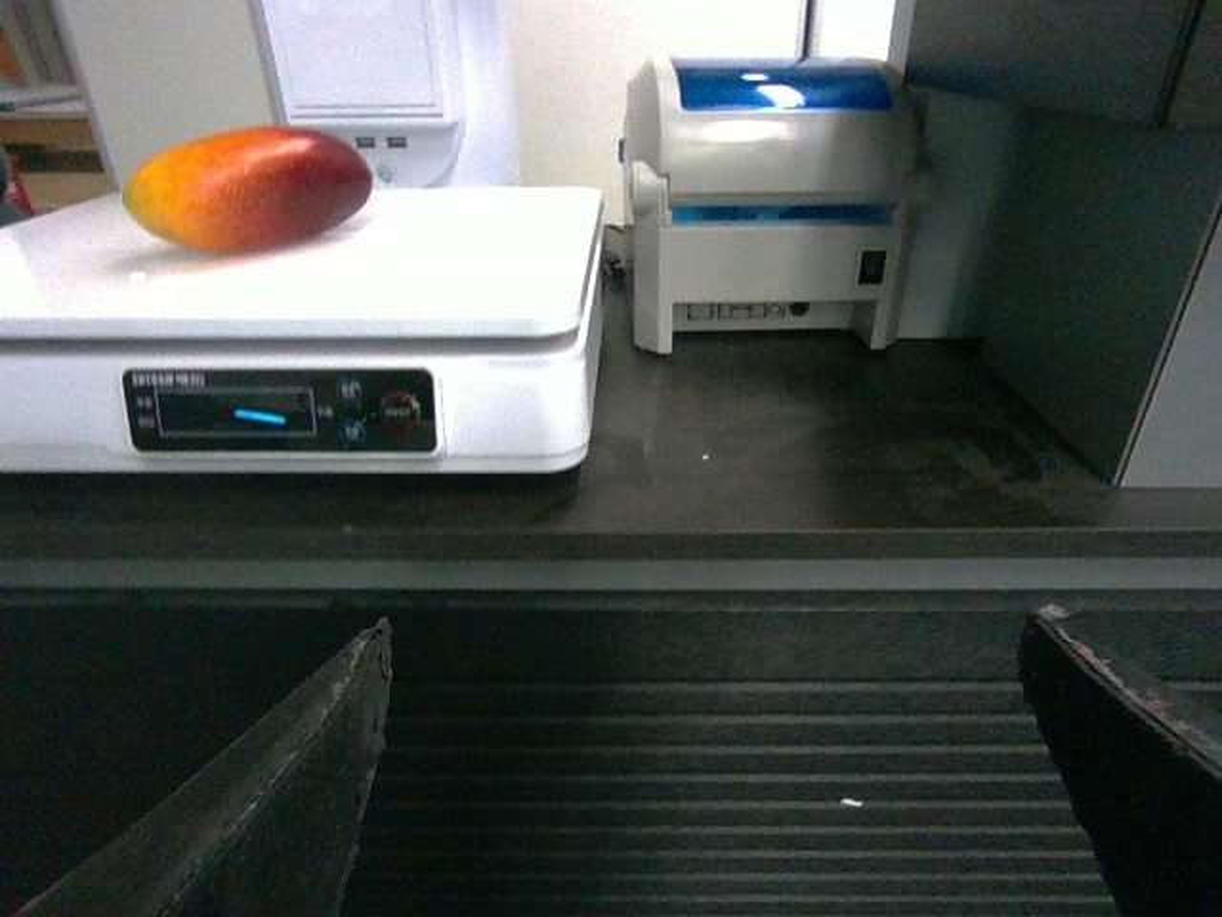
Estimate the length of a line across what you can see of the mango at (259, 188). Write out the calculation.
Physical size ≈ 11.9 cm
Edges: (127, 208), (371, 173)
Apparent size = √((371 - 127)² + (208 - 173)²) = 246 px
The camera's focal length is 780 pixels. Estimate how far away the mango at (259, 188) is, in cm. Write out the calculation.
Distance = focal length · physical size / apparent size = 780 · 11.9 / 246 = 37.7 cm
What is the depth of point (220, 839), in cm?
6.6
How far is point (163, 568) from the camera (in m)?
0.340
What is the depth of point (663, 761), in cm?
39.3
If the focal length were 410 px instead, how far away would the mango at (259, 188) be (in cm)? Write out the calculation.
Distance = focal length · physical size / apparent size = 410 · 11.9 / 246 = 19.8 cm
